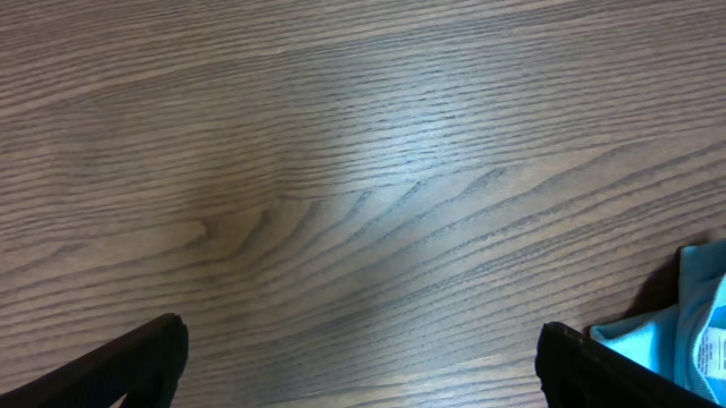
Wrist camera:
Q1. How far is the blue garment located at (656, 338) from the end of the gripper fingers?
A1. 23.1cm

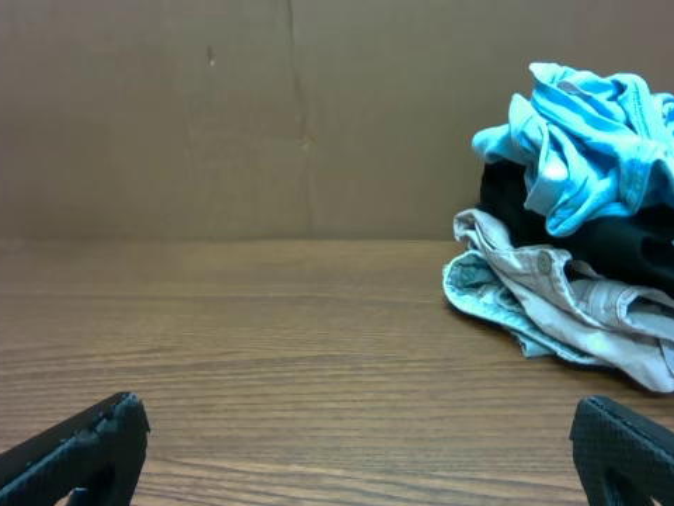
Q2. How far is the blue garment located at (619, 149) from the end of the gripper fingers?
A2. 30.5cm

